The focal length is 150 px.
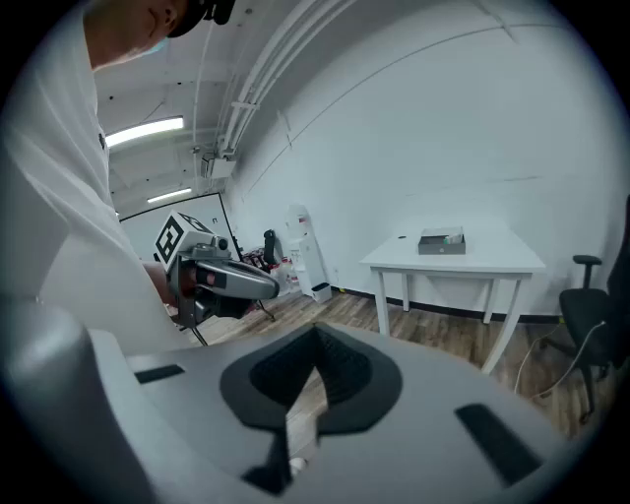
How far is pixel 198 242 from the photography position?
0.179 meters

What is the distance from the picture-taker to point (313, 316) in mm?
1451

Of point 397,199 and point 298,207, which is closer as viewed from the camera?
point 397,199

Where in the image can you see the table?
(472, 257)

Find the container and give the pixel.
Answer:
(440,241)

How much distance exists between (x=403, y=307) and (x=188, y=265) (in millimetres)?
1523

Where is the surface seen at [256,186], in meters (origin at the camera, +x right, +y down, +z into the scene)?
(-1.026, -1.105, 2.349)

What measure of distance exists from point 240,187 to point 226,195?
4.228 ft

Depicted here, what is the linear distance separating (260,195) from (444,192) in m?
2.463

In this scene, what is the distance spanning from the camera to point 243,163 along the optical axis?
2.431m

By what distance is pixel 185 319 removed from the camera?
164 mm

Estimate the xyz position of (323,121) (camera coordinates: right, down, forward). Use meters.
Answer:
(0.067, -1.178, 1.107)

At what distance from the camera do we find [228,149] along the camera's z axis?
187.6 cm

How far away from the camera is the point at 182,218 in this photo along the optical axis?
0.557 ft

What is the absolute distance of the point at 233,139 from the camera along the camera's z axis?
168.0 cm

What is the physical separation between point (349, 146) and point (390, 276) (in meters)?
1.151

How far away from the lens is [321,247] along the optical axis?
172.9 cm

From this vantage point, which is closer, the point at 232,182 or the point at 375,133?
the point at 375,133

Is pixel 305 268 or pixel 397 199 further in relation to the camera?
pixel 305 268
